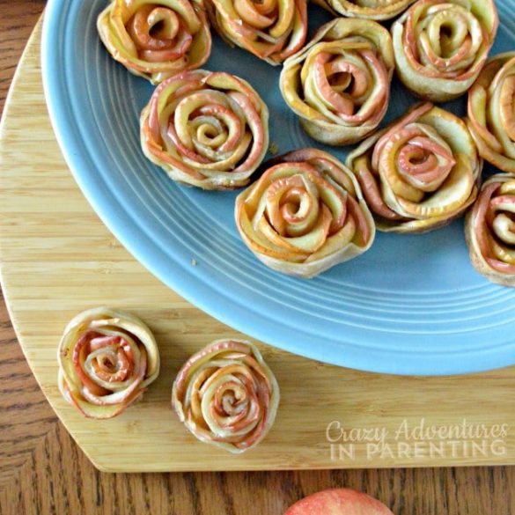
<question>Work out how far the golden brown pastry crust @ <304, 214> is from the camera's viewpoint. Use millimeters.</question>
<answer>The range from the camera to the golden brown pastry crust @ <304, 214> is 512 mm.</answer>
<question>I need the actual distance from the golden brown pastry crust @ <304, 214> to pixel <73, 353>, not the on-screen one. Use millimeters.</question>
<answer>The real-world distance between the golden brown pastry crust @ <304, 214> and pixel <73, 353> is approximately 142 mm.</answer>
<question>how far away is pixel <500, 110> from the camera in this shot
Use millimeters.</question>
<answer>Relative to the camera, pixel <500, 110> sits at a depth of 529 mm.</answer>
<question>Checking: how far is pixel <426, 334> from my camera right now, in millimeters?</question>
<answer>Along the camera's viewing axis, pixel <426, 334> is 538 mm out.</answer>
